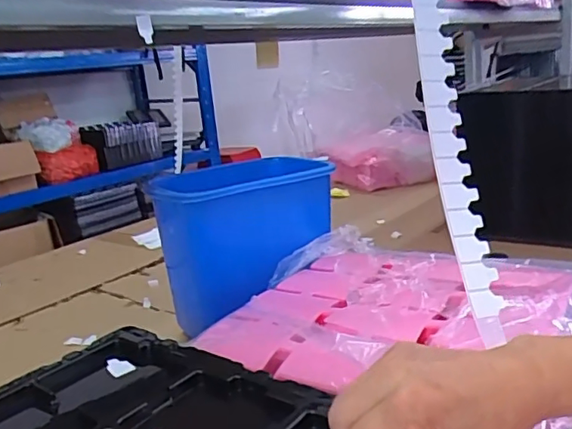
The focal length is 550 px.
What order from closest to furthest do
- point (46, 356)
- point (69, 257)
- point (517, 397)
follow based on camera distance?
point (517, 397) < point (46, 356) < point (69, 257)

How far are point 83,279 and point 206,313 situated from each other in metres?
0.458

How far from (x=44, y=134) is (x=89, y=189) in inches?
13.63

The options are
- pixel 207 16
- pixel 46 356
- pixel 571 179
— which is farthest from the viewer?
pixel 571 179

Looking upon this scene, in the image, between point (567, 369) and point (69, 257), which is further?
point (69, 257)

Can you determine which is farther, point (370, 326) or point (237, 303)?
point (237, 303)

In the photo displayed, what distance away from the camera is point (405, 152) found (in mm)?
1570

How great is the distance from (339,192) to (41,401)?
3.937 ft

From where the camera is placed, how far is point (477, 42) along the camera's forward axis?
196.6 centimetres

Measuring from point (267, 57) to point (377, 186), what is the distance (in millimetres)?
526

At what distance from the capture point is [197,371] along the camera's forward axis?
0.428m

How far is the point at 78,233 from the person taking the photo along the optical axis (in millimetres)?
2751

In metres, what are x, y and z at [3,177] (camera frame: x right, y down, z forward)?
(-1.166, -0.154, 2.276)

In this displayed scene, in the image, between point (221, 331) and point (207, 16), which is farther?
point (207, 16)

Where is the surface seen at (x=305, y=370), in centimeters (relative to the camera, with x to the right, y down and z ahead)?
(1.6, 12.5, 44.2)

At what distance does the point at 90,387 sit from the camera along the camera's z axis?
0.437m

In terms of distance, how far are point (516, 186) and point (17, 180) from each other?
202.6 centimetres

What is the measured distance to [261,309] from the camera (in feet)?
1.890

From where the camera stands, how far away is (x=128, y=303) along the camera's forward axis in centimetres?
96.9

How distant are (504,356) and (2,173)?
2.363 metres

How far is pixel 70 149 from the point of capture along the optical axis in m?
2.440

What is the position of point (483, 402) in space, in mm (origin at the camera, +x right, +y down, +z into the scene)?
(96, 91, 268)

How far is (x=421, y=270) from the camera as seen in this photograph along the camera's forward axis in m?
0.629
